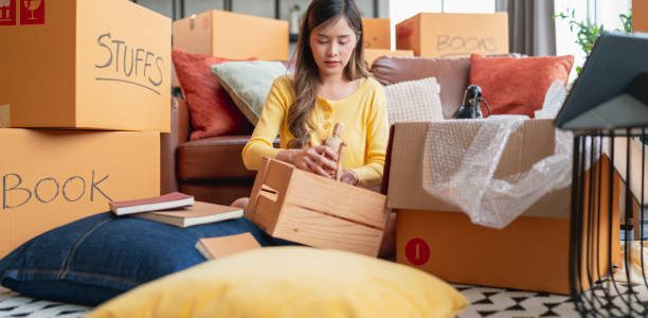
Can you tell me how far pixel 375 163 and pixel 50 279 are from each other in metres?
0.80

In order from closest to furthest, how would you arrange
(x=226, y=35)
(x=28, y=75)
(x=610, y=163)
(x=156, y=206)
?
(x=610, y=163) < (x=156, y=206) < (x=28, y=75) < (x=226, y=35)

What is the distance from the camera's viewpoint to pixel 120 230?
4.06ft

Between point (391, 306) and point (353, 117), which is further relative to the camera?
point (353, 117)

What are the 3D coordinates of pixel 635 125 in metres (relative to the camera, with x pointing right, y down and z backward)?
(0.39, -0.04, -0.83)

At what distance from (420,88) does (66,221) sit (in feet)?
3.86

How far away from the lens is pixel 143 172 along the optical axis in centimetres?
179

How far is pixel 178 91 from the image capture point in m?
3.36

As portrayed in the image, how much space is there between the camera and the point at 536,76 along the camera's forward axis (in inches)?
88.5

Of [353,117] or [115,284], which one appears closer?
[115,284]

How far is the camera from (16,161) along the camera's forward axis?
60.2 inches

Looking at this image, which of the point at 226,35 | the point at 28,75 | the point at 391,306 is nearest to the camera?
the point at 391,306

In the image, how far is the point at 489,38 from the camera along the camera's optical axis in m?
3.34

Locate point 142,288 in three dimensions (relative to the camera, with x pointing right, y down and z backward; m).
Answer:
(-0.22, 0.16, -0.82)

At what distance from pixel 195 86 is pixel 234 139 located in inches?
12.1

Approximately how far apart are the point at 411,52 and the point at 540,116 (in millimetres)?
1882

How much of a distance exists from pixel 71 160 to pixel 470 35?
2.29 m

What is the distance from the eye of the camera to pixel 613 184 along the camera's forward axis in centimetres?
119

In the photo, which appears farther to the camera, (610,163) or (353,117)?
(353,117)

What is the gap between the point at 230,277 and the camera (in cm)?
80

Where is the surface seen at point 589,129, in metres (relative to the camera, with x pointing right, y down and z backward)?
(0.34, -0.04, -0.85)

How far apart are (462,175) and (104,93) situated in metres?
0.95

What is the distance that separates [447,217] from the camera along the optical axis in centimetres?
128
